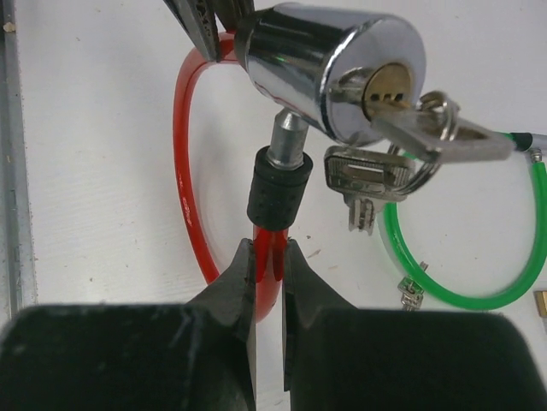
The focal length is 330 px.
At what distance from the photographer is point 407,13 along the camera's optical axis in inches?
16.95

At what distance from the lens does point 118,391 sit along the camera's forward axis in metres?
0.030

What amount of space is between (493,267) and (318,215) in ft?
0.634

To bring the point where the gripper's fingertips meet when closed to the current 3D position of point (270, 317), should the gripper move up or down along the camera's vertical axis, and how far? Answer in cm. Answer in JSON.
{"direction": "down", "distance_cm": 7.7}

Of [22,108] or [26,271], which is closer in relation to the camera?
[26,271]

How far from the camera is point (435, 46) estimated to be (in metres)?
0.421

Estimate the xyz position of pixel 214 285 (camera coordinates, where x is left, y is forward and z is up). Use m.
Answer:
(0.017, 0.092, -0.022)

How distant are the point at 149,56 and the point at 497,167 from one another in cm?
40.5

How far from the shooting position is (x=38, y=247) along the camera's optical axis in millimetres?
270

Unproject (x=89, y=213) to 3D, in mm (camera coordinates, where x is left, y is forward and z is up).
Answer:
(160, 285, -5)

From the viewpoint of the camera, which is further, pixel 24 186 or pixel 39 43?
pixel 39 43

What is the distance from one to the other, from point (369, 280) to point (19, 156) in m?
0.336

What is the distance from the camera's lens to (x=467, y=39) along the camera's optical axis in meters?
0.436

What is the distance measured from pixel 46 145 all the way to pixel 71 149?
0.069ft

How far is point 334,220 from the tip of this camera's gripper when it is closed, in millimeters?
185

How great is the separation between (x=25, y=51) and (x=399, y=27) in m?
0.386

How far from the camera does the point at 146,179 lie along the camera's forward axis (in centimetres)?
30.3

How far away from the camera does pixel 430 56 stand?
1.358 ft

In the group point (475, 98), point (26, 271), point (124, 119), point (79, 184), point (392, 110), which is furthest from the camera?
point (475, 98)

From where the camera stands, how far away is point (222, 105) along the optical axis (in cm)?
34.0

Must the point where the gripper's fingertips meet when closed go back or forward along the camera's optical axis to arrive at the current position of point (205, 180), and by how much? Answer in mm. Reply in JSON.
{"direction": "forward", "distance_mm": 164}

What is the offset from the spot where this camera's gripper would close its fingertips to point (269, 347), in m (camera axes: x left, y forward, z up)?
(0.003, 0.131, -0.100)

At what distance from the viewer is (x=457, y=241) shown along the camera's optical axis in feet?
1.124

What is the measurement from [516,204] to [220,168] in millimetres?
329

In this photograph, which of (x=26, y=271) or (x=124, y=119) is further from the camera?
(x=124, y=119)

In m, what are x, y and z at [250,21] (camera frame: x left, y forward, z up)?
(0.006, 0.086, 0.048)

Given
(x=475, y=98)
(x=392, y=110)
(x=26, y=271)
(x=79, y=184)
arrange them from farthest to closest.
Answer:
(x=475, y=98), (x=79, y=184), (x=26, y=271), (x=392, y=110)
